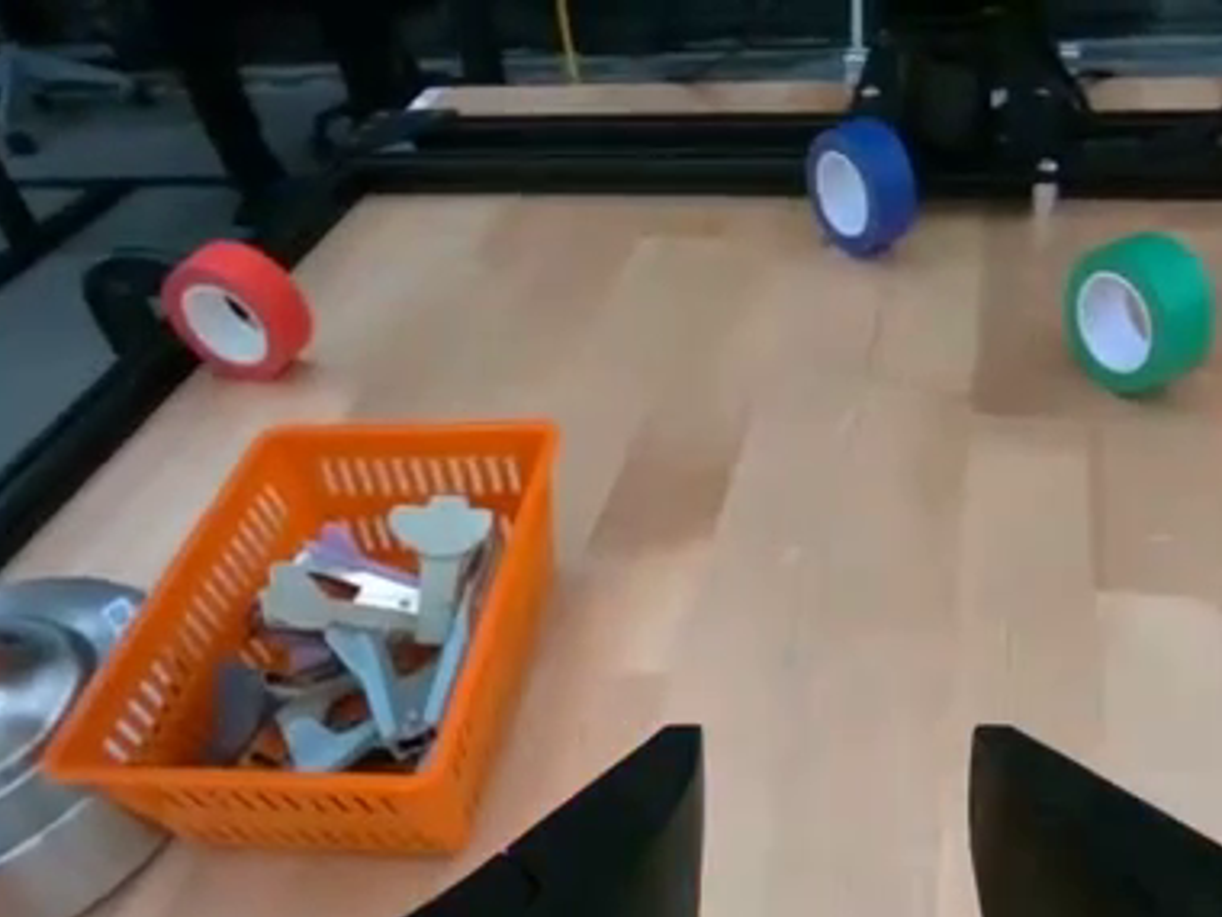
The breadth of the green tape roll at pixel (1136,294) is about 6.0 cm.
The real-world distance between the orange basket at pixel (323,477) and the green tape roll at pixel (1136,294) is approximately 32.2 cm.
